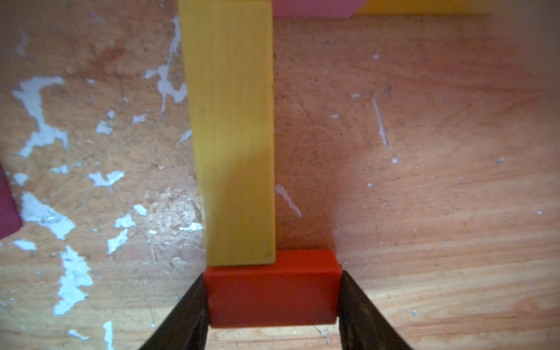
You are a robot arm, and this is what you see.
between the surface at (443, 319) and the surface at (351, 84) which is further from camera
It would be the surface at (443, 319).

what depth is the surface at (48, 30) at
The depth is 7.3 cm.

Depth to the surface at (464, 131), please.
The camera is 9.2 cm from the surface at (464, 131).

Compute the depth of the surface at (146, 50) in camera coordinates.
7.7 cm, roughly.

